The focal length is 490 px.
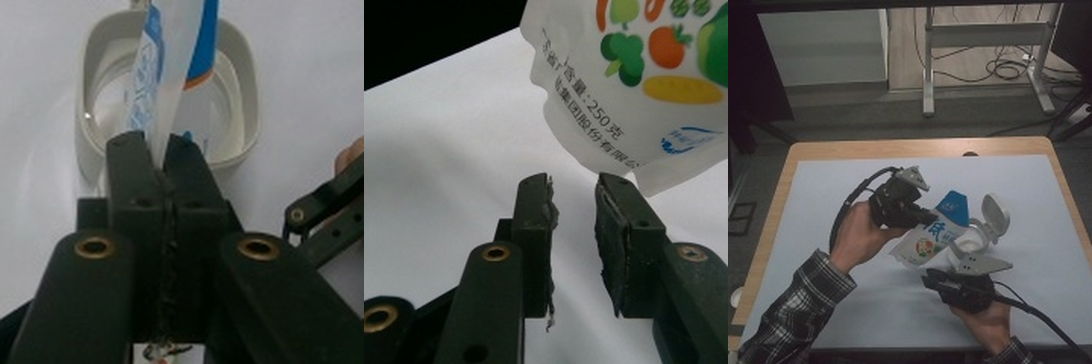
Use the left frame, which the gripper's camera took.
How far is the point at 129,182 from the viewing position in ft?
0.321

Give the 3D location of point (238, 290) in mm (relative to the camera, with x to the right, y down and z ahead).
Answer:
(8, 16, 72)

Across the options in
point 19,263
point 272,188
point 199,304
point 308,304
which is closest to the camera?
point 308,304

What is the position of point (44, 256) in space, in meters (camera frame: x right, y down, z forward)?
(-0.077, 0.042, 0.265)

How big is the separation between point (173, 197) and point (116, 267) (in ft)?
0.078

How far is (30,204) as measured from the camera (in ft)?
0.900

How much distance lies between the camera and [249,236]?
0.085 meters

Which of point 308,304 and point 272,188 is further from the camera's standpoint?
point 272,188

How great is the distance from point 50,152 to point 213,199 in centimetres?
21.4

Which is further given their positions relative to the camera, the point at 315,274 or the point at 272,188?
the point at 272,188

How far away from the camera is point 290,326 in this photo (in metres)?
0.063

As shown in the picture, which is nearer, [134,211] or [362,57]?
[134,211]

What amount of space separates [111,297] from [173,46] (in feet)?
0.203

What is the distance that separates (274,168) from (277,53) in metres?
0.088

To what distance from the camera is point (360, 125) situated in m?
0.342

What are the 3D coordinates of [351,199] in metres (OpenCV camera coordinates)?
(0.065, 0.007, 0.203)

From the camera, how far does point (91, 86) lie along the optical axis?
204 mm

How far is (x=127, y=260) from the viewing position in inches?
2.98

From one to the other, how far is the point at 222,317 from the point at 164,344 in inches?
0.64

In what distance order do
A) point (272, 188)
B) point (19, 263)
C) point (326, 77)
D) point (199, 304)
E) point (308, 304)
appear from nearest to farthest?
1. point (308, 304)
2. point (199, 304)
3. point (19, 263)
4. point (272, 188)
5. point (326, 77)

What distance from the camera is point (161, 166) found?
0.110 metres

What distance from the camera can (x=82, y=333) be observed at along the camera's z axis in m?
0.059

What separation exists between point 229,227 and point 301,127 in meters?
0.252
